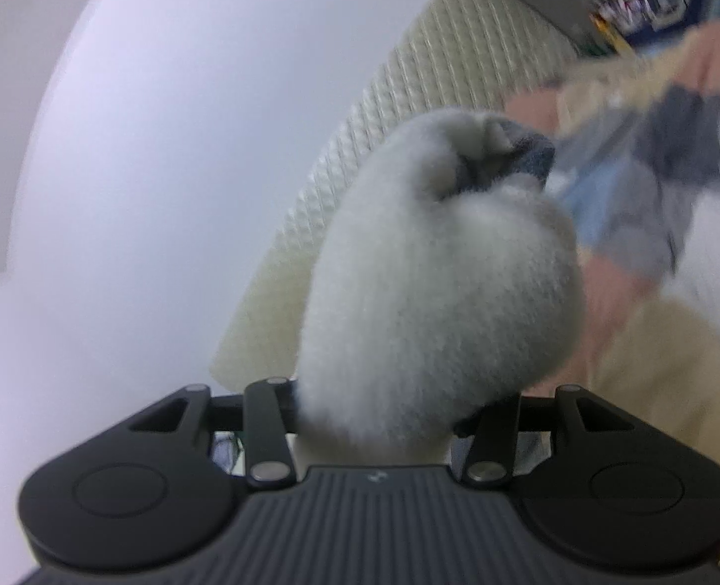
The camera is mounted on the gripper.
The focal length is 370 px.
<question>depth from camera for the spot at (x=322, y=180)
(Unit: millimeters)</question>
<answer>The spot at (x=322, y=180) sits about 1131 mm away.</answer>
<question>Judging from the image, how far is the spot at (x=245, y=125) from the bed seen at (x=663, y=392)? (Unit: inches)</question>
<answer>Estimated: 52.9 in.</answer>
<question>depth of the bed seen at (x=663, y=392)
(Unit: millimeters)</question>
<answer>Roughly 258 mm from the viewpoint.</answer>
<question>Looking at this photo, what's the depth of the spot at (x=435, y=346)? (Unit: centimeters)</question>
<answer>7.7 cm, roughly.</answer>
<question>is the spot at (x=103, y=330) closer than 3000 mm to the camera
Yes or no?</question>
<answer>yes</answer>
